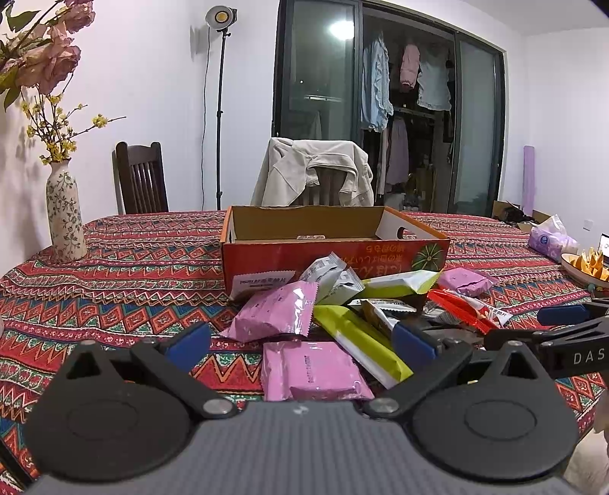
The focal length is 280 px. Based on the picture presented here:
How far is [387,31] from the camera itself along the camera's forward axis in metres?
2.178

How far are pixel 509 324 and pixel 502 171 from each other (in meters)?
2.893

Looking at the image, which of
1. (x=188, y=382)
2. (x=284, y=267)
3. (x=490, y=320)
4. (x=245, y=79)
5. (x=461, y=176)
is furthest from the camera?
(x=461, y=176)

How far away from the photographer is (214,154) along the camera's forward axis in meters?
1.798

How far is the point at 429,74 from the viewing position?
254.9 centimetres

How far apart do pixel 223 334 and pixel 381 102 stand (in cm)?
285.1

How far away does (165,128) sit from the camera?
47.30 inches

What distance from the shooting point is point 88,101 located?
1.791ft

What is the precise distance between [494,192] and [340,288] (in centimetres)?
297.5

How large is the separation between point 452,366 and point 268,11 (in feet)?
7.908

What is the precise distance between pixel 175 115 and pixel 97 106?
783mm

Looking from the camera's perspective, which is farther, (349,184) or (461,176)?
(461,176)

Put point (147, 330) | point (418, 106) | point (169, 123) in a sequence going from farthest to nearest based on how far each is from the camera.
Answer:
1. point (418, 106)
2. point (169, 123)
3. point (147, 330)

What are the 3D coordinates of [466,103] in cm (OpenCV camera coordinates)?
(157.7, -144.1, 212.1)

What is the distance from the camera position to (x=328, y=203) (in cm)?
140.2

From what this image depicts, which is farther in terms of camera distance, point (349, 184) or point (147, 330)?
point (349, 184)

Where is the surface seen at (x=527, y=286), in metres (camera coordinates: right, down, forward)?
(0.411, 0.060, 0.397)

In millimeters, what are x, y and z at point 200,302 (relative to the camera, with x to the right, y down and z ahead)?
(-126, 61, 334)

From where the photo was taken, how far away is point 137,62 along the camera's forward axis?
2.589ft

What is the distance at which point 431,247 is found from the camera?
38.6 centimetres

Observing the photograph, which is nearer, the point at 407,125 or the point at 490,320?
the point at 490,320

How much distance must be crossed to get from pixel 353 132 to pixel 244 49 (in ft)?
3.508

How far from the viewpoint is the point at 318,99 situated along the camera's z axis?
2.040 metres
